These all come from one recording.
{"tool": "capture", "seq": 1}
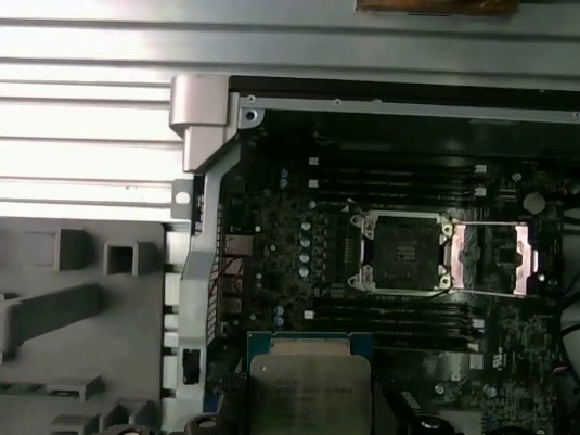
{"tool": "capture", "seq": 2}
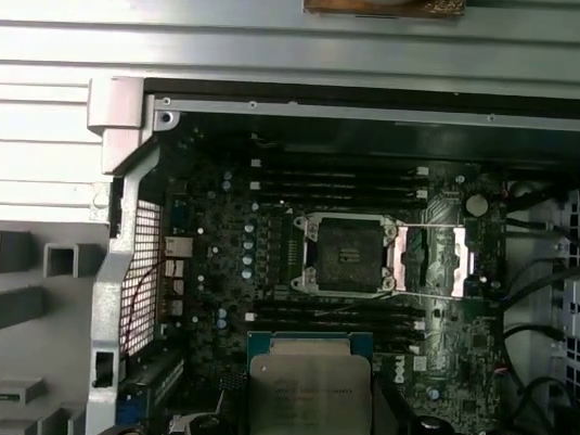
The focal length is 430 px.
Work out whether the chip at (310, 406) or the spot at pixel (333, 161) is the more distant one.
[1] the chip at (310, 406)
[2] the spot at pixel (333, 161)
2

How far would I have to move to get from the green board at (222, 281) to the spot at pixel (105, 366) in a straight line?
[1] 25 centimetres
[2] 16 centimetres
2

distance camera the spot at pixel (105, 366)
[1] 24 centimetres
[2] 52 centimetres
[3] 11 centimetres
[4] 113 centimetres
1

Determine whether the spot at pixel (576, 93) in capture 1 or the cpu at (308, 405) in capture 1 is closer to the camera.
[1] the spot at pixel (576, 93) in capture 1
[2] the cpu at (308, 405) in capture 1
2

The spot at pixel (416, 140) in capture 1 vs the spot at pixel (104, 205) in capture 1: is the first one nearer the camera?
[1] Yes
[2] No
1

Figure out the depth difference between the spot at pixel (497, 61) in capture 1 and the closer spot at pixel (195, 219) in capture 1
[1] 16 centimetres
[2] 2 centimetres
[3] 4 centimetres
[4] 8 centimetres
1

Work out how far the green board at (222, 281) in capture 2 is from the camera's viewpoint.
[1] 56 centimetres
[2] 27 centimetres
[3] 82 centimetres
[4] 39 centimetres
4

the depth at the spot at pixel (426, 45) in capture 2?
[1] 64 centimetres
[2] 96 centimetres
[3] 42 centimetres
3

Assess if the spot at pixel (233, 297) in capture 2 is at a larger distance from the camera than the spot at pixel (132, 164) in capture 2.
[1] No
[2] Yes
2

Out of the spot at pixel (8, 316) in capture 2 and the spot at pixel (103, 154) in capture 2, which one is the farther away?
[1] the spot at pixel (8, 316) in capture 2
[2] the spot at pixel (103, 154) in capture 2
1

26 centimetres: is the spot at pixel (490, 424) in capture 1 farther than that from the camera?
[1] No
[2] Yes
2

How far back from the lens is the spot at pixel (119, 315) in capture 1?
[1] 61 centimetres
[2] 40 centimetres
2

